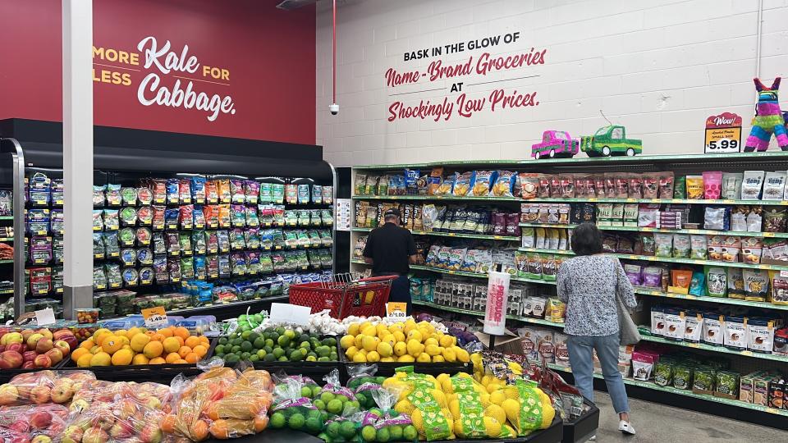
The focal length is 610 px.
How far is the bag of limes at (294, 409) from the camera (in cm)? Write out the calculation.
Edge pixels: (299, 376), (299, 431)
Real span: about 21.6 cm
Apparent span = 431 - 376 = 55 px
Depth = focal length * real span / apparent span = 610 * 21.6 / 55 = 239.6 cm
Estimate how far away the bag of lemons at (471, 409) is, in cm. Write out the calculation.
Edge pixels: (437, 377), (516, 435)
Real span: about 40.9 cm
Apparent span = sqrt((516 - 437)^2 + (435 - 377)^2) = 98 px
Depth = focal length * real span / apparent span = 610 * 40.9 / 98 = 254.6 cm
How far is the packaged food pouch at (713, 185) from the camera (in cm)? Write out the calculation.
Edge pixels: (712, 171), (712, 199)
Real span: about 23.2 cm
Apparent span = 199 - 171 = 28 px
Depth = focal length * real span / apparent span = 610 * 23.2 / 28 = 505.4 cm
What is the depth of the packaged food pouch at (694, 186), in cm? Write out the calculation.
Edge pixels: (694, 175), (694, 199)
Real span: about 20.4 cm
Apparent span = 199 - 175 = 24 px
Depth = focal length * real span / apparent span = 610 * 20.4 / 24 = 518.5 cm
